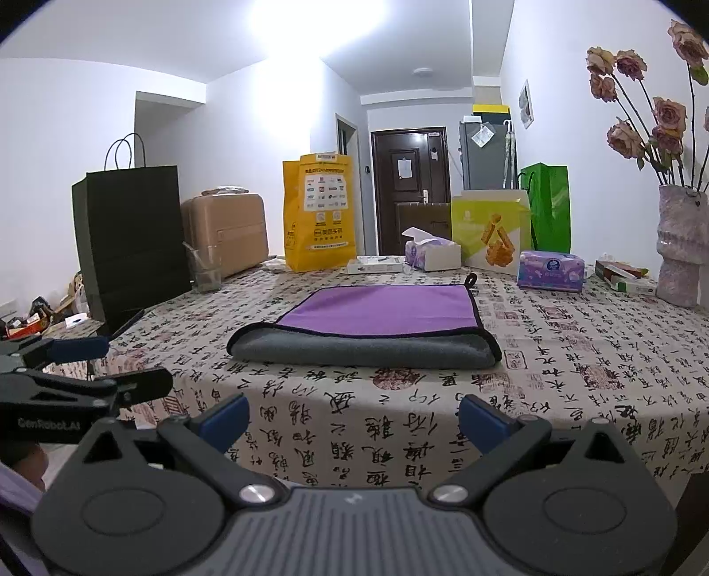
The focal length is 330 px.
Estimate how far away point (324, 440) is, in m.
0.284
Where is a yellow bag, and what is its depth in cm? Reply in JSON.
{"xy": [318, 219], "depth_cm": 80.1}
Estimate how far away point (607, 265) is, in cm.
61.0
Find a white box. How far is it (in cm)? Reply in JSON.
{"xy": [429, 253], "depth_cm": 74.1}
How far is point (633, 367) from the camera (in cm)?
26.4
